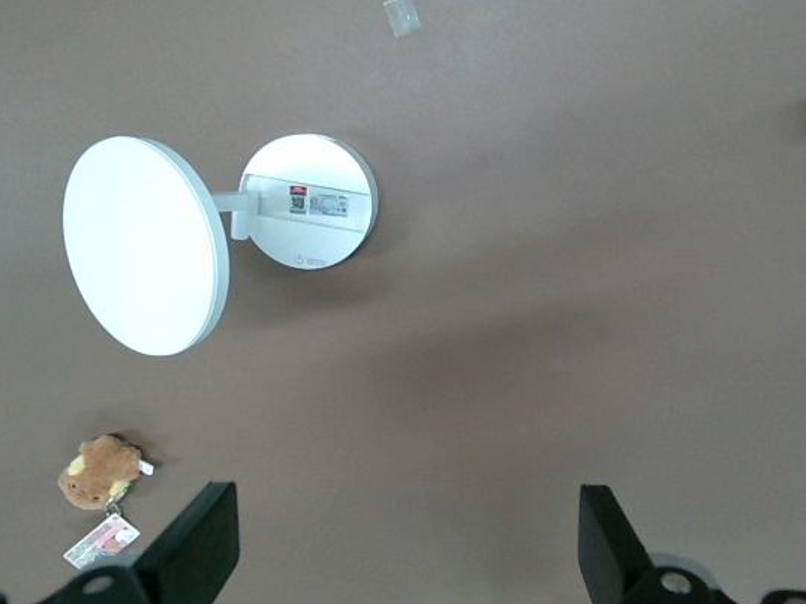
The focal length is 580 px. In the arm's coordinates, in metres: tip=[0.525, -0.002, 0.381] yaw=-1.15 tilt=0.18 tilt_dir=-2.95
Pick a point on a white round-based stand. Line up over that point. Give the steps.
White round-based stand: at (147, 249)
Going straight down, the gripper lands at: (452, 233)
Offset right in the picture ~ -0.151 m
Offset up in the picture ~ 0.040 m, after correcting for the viewing angle (in raw pixels, the point is below the landing spot)
Picture right, in the arm's axes = (cos(yaw), sin(yaw)) = (cos(-1.15), sin(-1.15)) = (0.408, -0.913)
Picture up, in the arm's axes = (-sin(yaw), cos(yaw)) = (0.913, 0.408)
Move = offset right * picture right + offset up * picture up = -0.151 * (0.408, -0.913) + 0.040 * (0.913, 0.408) = (-0.025, 0.154) m
New position = tip + move = (0.525, -0.002) + (-0.025, 0.154) = (0.500, 0.152) m
Length of the move = sqrt((-0.025)**2 + 0.154**2) = 0.156 m
Already lined up (within 0.02 m)? 0.156 >= 0.02, so no
